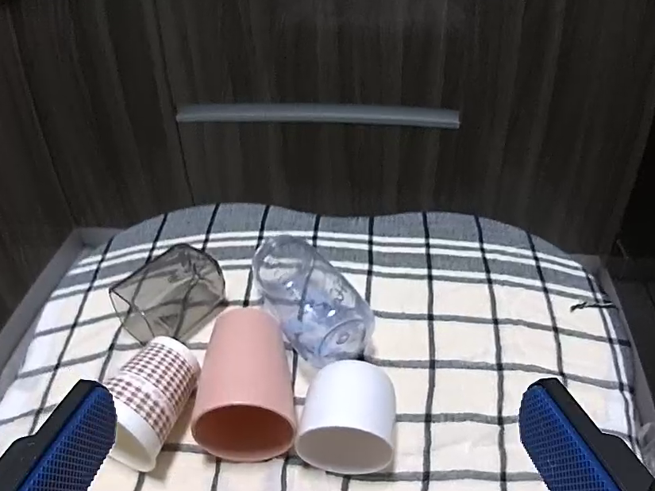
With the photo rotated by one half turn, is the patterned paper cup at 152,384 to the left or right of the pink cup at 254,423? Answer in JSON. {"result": "right"}
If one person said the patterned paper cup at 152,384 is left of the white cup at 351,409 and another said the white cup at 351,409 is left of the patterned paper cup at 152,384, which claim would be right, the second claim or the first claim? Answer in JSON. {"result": "the first claim"}
